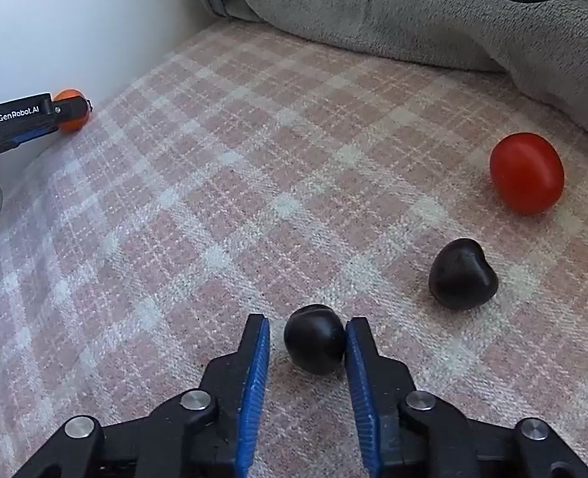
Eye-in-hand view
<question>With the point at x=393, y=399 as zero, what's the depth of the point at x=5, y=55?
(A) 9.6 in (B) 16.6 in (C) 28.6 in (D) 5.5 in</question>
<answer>(D)</answer>
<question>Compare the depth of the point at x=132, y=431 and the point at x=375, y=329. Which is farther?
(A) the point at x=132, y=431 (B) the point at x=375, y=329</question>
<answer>(B)</answer>
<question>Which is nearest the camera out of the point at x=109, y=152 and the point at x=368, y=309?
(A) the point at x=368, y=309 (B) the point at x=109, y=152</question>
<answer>(A)</answer>
